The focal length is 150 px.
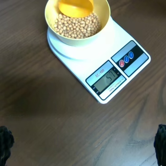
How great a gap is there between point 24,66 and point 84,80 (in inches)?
5.37

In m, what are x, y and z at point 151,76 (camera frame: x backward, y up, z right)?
(-0.324, 0.015, 0.151)

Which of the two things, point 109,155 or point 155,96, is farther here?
point 155,96

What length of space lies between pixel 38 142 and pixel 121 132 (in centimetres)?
15.7

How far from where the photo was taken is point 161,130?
0.297 ft

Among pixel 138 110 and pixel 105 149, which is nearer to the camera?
pixel 105 149

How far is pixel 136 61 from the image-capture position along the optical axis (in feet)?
1.037

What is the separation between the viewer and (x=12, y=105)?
0.984 feet

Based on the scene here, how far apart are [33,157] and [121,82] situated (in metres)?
0.218

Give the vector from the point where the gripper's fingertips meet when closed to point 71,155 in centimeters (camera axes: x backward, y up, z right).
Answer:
(-17.9, -10.0, -2.1)

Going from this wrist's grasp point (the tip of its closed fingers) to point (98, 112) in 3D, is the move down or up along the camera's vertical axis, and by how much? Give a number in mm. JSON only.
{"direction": "down", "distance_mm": 24}

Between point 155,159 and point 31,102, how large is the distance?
0.260 meters

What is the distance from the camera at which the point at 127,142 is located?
0.282 meters

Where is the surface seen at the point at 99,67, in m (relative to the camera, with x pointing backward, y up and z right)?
(-0.306, 0.032, 0.033)

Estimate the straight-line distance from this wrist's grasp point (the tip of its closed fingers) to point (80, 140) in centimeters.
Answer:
20.2

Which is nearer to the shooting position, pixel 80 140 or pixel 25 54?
pixel 80 140

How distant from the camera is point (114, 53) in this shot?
316 millimetres

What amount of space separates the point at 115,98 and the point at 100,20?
163mm

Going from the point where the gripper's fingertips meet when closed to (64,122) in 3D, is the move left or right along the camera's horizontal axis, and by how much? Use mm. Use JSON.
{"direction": "left", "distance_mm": 35}

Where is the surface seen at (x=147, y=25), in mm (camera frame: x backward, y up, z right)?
(-365, 141, 158)

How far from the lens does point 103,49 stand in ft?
1.026

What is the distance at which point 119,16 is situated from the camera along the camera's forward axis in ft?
1.217

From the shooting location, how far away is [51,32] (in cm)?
30.5

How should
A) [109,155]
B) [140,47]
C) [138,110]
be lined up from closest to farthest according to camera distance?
[109,155] → [138,110] → [140,47]

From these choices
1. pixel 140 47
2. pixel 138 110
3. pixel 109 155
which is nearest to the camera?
pixel 109 155

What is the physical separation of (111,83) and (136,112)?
78 mm

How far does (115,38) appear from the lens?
324 millimetres
